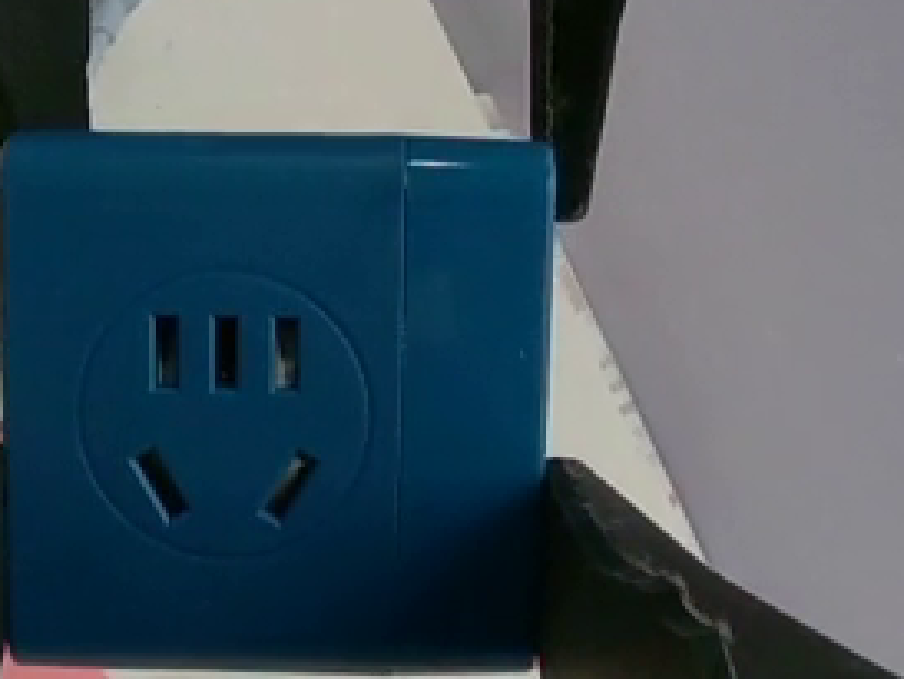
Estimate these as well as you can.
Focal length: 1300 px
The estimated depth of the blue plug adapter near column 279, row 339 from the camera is 13.4 cm.
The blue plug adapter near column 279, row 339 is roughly 5.6 cm across.
